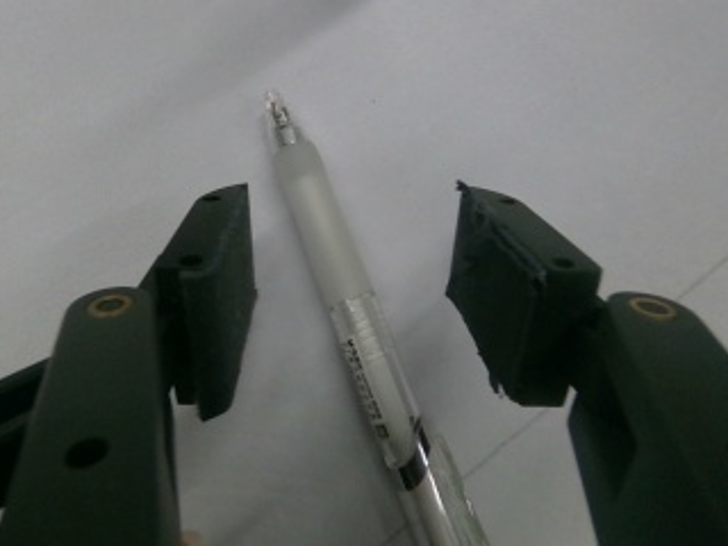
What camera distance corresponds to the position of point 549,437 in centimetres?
12.3

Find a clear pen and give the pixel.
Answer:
[351, 317]

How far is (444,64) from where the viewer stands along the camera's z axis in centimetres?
13.5

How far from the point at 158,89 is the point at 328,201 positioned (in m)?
0.052

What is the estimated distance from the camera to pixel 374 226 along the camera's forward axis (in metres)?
0.124

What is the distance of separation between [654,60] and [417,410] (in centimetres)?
11.9

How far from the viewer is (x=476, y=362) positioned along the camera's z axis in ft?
0.403

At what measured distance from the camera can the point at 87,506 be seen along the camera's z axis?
45 mm

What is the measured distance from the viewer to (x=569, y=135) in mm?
137

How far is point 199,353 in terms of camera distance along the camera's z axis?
0.254 feet

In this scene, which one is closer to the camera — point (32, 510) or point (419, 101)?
point (32, 510)

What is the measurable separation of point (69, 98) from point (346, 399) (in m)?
0.101

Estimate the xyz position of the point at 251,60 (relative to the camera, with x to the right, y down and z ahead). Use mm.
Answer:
(-29, -55, 126)

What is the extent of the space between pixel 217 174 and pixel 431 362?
7.0 centimetres

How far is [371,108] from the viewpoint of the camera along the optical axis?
0.424 feet

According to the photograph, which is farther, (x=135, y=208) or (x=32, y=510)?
(x=135, y=208)

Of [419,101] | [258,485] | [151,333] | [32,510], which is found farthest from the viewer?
[419,101]

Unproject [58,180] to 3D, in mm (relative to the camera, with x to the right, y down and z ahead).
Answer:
(-74, -22, 113)
